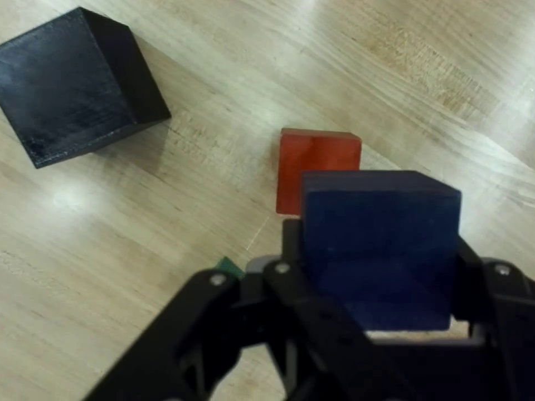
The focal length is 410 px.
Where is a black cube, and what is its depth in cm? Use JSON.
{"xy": [59, 89], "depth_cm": 22.8}
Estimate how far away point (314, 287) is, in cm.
14.5
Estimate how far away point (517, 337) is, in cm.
8.8
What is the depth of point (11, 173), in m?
0.313
